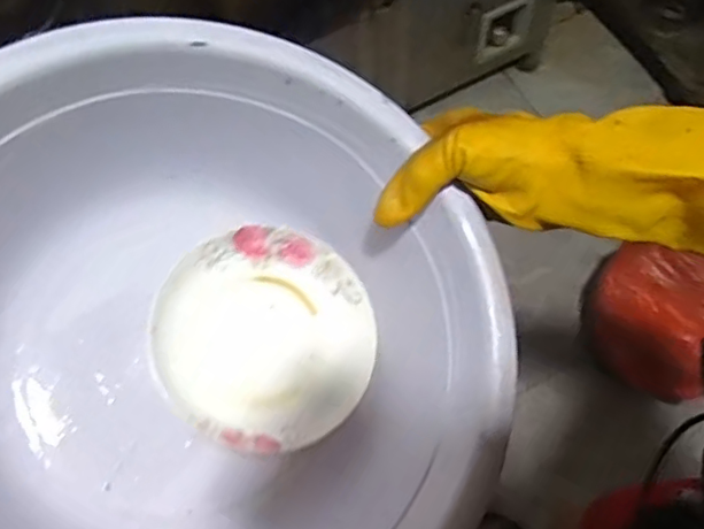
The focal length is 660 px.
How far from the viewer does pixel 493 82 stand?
6.093ft

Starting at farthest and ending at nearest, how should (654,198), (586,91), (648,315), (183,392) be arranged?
(586,91)
(648,315)
(183,392)
(654,198)

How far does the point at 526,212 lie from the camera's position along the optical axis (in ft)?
1.43

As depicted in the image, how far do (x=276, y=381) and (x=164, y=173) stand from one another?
194 millimetres

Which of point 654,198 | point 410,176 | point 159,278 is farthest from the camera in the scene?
point 159,278

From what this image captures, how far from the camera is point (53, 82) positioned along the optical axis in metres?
0.41

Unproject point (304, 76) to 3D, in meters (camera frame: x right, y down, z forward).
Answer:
(-0.032, -0.129, 0.451)

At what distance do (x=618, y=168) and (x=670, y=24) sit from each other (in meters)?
1.60

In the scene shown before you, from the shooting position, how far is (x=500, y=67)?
1782 mm

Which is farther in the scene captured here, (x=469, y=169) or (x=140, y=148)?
(x=140, y=148)

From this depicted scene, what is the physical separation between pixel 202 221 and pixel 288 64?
0.18 metres

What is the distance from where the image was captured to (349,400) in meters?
0.55

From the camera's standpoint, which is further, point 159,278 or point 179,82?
point 159,278

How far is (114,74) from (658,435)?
1306mm

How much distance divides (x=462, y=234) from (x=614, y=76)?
1.76 metres

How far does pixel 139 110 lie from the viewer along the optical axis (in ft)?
1.63

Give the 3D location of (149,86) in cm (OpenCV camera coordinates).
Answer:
(-13.8, -12.1, 45.1)

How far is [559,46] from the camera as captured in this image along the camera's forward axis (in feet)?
6.07

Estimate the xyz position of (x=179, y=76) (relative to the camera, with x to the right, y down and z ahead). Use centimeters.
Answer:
(-11.7, -12.8, 44.7)

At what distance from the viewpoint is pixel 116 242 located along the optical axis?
1.766ft

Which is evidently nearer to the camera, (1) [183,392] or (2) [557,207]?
(2) [557,207]

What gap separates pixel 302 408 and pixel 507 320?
0.640ft

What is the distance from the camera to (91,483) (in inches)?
19.22
